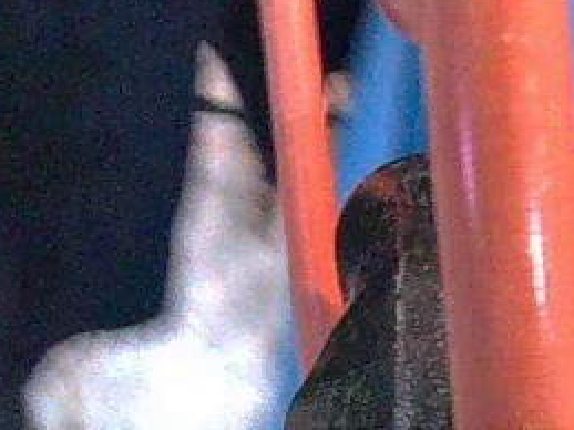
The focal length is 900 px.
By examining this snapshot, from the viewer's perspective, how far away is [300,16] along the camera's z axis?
0.133m

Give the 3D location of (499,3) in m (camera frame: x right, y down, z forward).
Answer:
(0.013, -0.013, 0.055)

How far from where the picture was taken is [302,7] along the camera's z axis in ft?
0.440

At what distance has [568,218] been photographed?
5.4cm

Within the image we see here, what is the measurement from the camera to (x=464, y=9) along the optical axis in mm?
55

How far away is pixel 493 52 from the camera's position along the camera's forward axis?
0.054m

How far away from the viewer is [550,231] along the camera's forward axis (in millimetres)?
54

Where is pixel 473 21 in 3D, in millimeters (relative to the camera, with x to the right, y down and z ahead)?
(12, -12, 55)

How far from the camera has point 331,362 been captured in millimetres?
72

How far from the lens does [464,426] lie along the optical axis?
0.056 meters

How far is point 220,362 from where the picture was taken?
82.9 cm

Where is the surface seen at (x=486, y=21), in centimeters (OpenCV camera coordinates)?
(1.2, -1.2, 5.5)
